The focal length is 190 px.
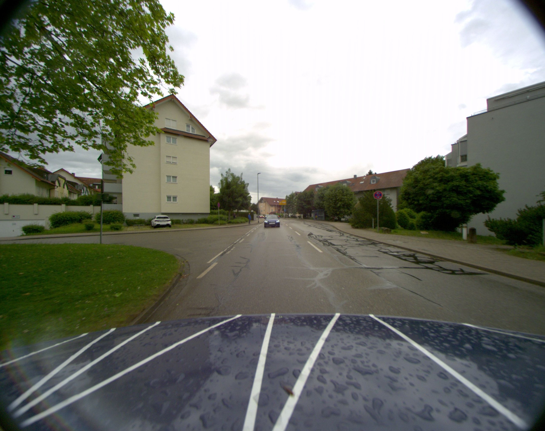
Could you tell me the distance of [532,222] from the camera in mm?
6514

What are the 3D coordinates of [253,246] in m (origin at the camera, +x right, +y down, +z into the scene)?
(-1.06, 1.49, 9.93)

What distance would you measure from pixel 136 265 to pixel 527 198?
27.7 metres

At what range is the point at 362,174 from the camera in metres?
57.1

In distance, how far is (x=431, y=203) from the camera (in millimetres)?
12894

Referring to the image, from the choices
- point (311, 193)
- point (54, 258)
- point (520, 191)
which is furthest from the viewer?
point (311, 193)

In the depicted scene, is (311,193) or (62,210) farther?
(311,193)

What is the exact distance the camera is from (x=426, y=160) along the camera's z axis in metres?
40.5

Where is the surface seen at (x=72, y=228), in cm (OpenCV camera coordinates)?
(-1887, 100, 1795)

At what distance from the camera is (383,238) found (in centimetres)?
1145

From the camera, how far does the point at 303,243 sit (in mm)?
9881

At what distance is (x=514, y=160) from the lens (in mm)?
16649

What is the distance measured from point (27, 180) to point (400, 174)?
2955 inches

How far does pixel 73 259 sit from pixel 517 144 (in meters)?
29.8

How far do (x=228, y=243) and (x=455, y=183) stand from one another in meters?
14.0

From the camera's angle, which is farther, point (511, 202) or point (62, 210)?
point (62, 210)

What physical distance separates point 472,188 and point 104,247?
19728mm

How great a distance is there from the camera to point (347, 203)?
3444 cm

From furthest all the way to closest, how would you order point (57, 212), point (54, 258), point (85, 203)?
point (85, 203), point (57, 212), point (54, 258)

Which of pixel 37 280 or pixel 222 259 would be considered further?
pixel 222 259

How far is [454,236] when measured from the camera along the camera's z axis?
12556mm

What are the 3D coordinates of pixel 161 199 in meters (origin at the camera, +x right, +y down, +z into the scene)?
(-15.68, -2.47, 26.73)

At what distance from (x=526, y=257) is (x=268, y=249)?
8.59 meters
